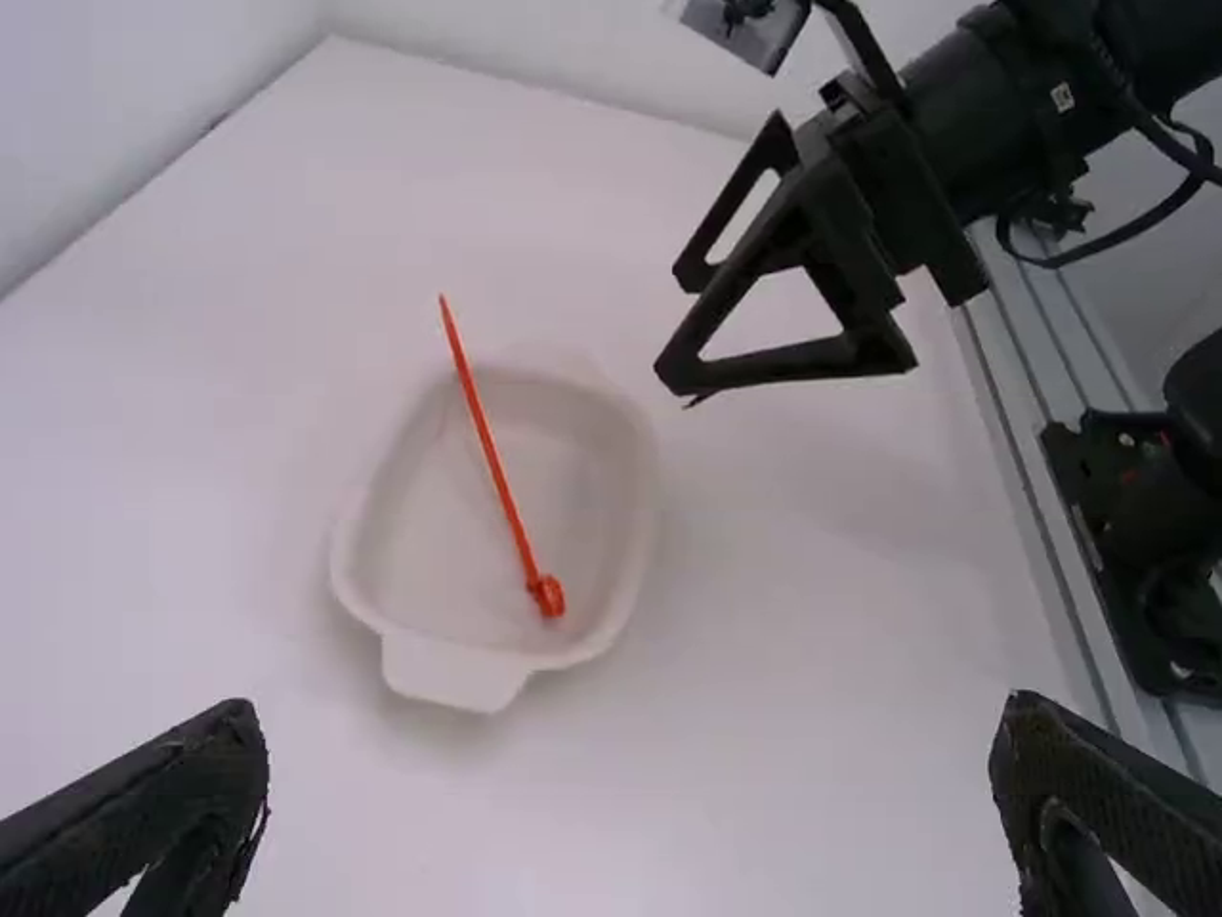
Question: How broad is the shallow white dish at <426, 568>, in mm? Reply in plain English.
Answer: From the image, the width of the shallow white dish at <426, 568> is estimated at 146 mm.

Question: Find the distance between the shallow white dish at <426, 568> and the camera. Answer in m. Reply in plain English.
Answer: The estimated depth of the shallow white dish at <426, 568> from the camera is 0.382 m.

